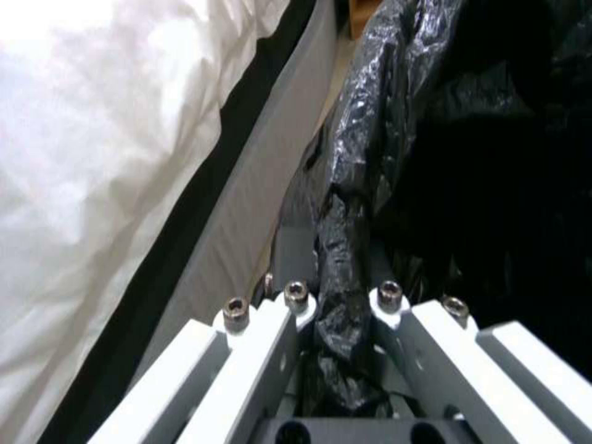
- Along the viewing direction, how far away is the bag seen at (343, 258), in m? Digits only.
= 0.099
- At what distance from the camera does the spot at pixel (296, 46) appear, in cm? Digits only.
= 92.6
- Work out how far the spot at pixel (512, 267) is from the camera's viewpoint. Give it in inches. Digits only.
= 8.8
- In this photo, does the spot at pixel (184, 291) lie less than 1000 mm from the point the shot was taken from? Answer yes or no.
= yes
